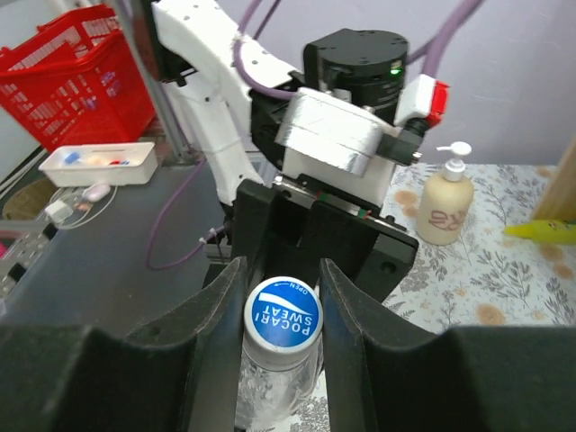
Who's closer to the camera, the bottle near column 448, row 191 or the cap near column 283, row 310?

cap

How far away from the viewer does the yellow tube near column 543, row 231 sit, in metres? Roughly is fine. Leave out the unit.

0.60

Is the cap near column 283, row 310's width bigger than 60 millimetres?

no

